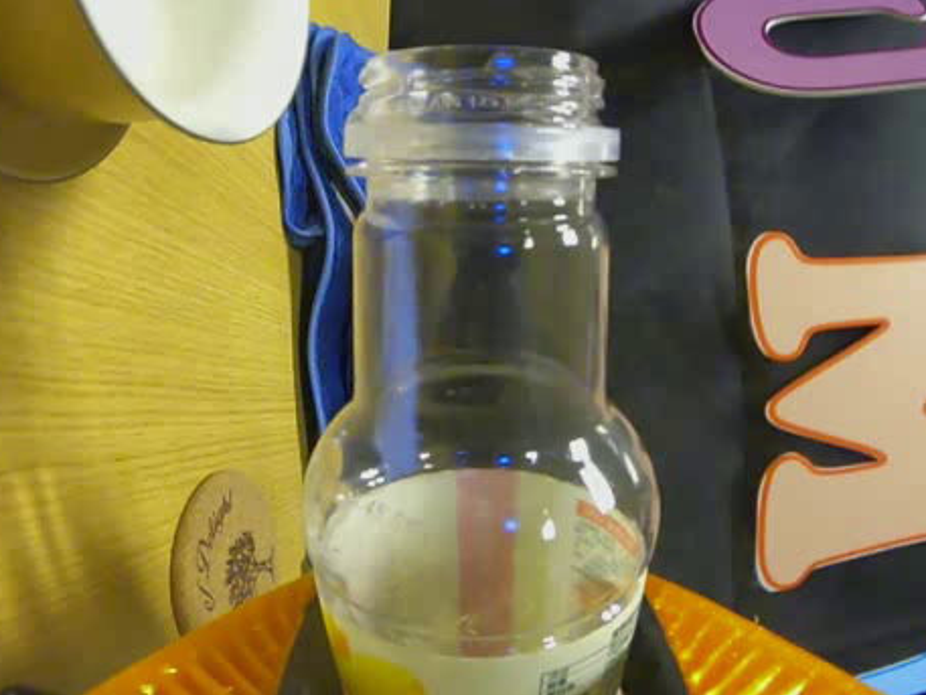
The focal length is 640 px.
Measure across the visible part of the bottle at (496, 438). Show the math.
Real size ≈ 5.2 cm
Edge pixels: (323, 438), (637, 438)
Size in pixels = 637 - 323 = 314 px
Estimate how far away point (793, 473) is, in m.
0.518
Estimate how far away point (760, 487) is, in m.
0.520
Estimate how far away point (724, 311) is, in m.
0.550
